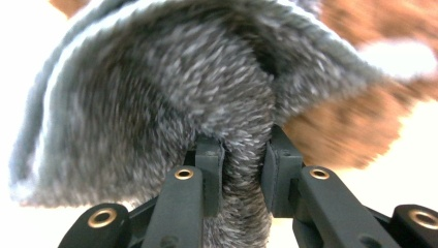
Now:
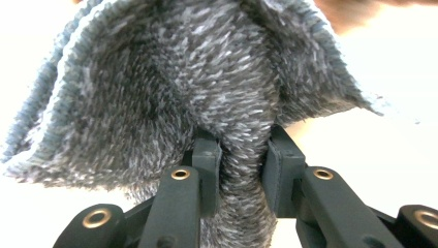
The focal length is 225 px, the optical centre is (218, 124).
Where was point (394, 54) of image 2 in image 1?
[432, 146]
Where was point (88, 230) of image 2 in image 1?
on the gripper
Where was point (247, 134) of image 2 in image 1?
moved
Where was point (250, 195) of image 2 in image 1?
moved
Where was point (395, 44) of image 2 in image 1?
[432, 135]
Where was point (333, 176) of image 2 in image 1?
on the gripper
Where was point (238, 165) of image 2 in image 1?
moved
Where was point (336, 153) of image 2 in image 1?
out of view
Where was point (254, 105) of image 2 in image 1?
moved
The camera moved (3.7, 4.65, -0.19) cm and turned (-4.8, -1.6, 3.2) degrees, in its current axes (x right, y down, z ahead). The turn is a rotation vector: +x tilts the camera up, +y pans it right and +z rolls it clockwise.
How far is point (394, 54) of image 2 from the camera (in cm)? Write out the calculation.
Match in image 1: (432, 146)
Lens distortion: small
With the camera's turn undone = (432, 146) rotated by (4.8, 1.6, -3.2) degrees = (444, 115)
Shift in y = 115 - 54 = 61 px
Pixels from centre = 115 - 124 = -9 px
Depth = (focal length * move down - pixels from centre * move ahead) / shift = (225 * 4.65 - (-9) * (-0.19)) / 61 = (1046.25 - 1.71) / 61 = 1044.54 / 61 = 17.1 cm
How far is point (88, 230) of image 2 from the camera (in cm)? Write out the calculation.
Match in image 1: it moves with the camera, so can't triangulate
Depth: about 5.4 cm
